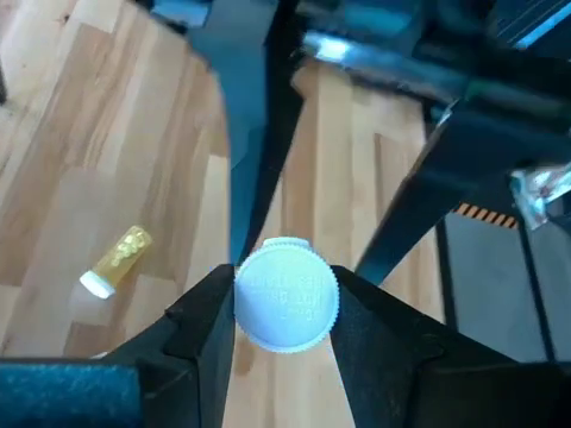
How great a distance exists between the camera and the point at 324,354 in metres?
0.389

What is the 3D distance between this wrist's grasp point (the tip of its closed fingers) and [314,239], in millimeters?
323

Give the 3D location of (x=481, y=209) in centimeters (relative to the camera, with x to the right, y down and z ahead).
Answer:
(96.3, -2.0, 198.9)

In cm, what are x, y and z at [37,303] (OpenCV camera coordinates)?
(-19.7, 7.1, 28.8)

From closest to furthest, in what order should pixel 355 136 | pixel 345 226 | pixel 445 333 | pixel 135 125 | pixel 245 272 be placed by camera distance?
pixel 445 333 → pixel 245 272 → pixel 135 125 → pixel 345 226 → pixel 355 136

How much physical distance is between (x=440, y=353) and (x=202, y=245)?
32.5 centimetres

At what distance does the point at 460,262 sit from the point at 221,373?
1894 mm

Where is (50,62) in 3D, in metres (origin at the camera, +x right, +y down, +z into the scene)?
(-0.233, -0.151, 0.362)

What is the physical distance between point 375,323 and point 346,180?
42.0cm

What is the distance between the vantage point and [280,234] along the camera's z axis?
16.30 inches

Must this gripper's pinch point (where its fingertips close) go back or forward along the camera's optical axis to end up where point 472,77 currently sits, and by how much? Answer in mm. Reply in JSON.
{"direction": "forward", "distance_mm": 30}

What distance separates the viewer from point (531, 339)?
5.973 feet

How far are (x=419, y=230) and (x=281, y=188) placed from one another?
0.293 meters

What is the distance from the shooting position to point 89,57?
15.13 inches

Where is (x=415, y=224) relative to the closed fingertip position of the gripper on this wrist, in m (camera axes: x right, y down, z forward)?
(0.049, -0.016, 0.042)

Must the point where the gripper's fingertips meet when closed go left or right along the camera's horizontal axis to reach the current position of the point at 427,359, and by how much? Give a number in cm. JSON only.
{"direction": "right", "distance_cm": 2.1}

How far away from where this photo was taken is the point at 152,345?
60mm

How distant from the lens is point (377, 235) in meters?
0.159

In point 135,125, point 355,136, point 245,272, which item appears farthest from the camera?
point 355,136

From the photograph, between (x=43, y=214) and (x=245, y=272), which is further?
(x=43, y=214)

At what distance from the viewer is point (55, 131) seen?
34.1 centimetres

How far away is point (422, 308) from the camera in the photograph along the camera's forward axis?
1.530 feet

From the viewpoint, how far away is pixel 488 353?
0.063m

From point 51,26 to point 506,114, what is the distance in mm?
427

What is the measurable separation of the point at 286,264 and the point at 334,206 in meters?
0.372

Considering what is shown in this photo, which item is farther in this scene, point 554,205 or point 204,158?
point 554,205

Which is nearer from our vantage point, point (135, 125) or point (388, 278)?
point (135, 125)
